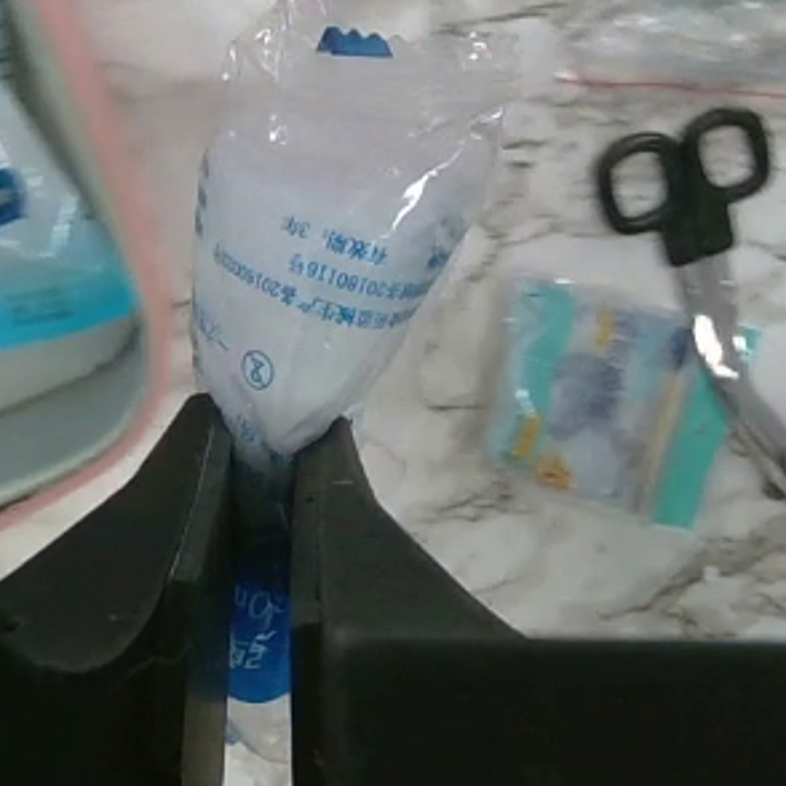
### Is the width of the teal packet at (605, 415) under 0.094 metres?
Yes.

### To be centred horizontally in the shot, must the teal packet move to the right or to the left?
left

